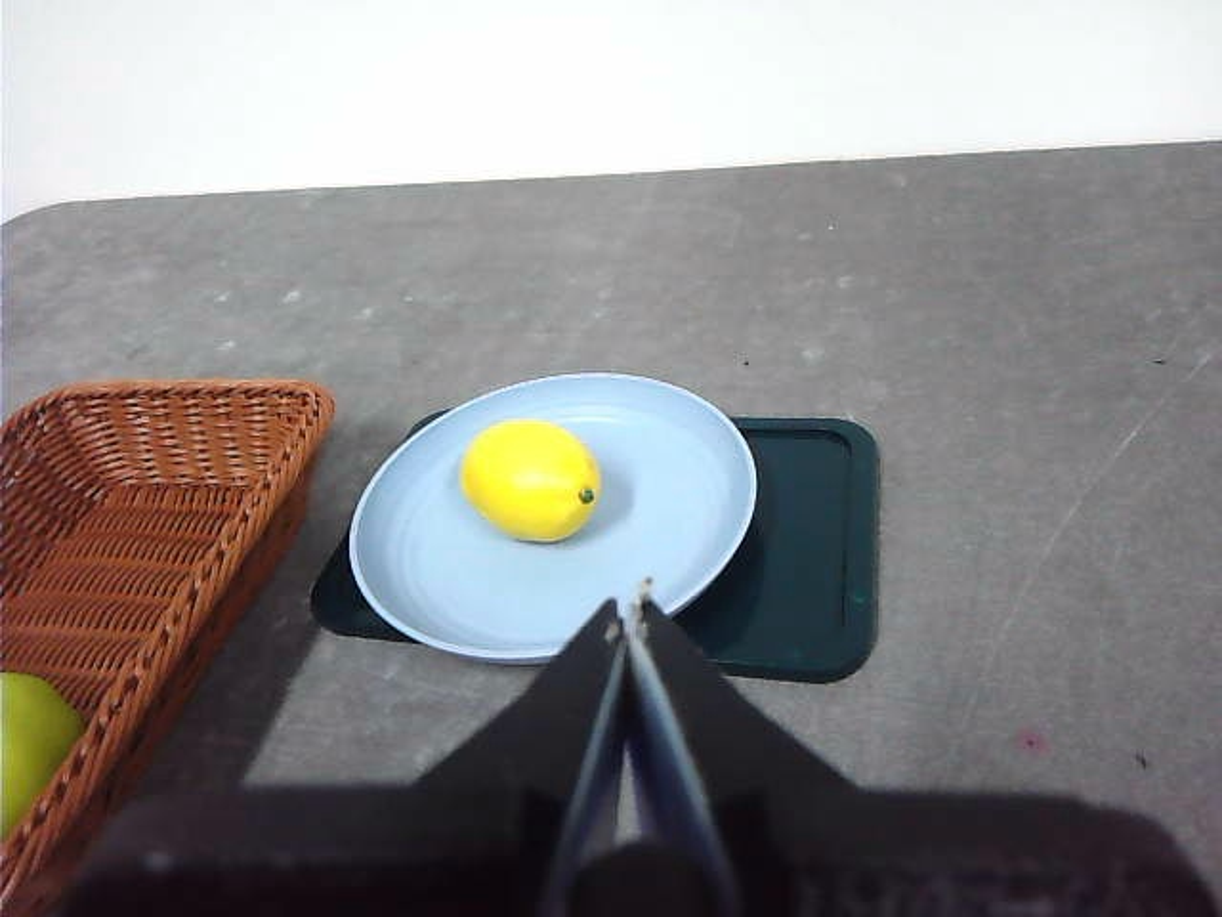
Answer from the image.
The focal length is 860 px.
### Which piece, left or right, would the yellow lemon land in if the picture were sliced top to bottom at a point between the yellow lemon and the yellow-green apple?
right

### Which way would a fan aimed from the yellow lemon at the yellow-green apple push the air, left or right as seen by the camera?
left

